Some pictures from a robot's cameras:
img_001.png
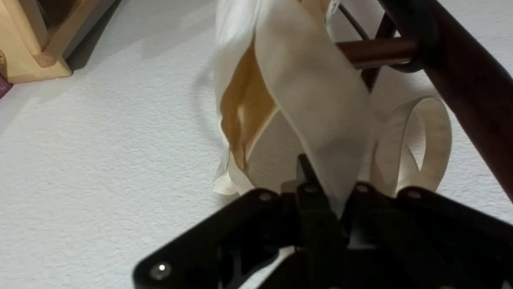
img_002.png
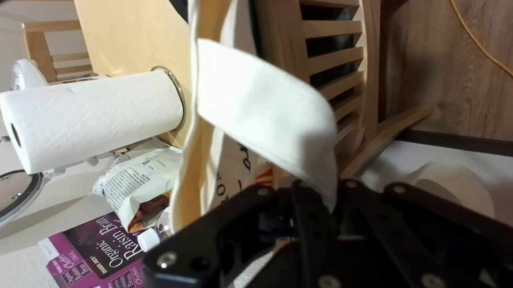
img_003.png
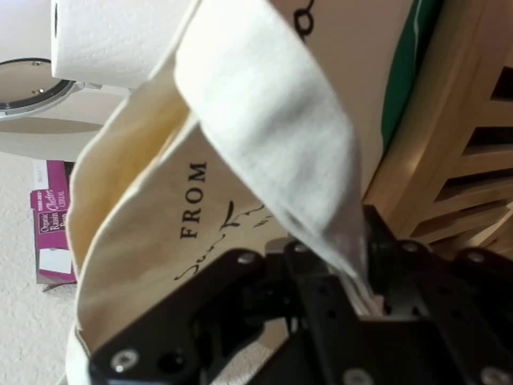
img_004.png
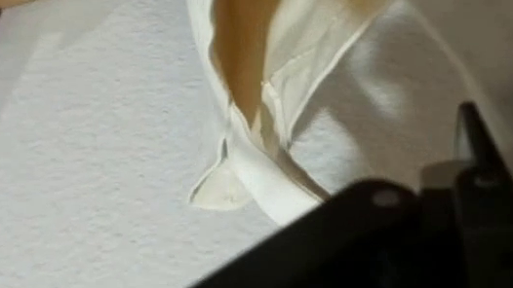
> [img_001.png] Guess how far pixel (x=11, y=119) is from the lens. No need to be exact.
About 0.68 meters from the camera.
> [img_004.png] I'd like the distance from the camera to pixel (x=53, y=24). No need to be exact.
About 0.76 meters from the camera.
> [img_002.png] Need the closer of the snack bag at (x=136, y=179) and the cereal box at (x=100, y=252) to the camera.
The cereal box, by the look of it.
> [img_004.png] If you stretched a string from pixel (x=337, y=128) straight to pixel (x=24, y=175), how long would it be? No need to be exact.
It's about 0.27 meters.
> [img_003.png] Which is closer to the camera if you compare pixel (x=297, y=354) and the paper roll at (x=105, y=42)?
The closer one is pixel (x=297, y=354).
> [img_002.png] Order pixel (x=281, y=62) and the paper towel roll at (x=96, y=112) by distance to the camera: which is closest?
Pixel (x=281, y=62) is closer.
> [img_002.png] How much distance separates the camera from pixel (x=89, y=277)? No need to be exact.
Depth: 0.45 meters.
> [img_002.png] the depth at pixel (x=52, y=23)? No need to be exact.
I'd estimate 1.01 meters.
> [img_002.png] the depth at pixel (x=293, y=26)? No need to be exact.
Pixel (x=293, y=26) sits about 0.32 meters away.
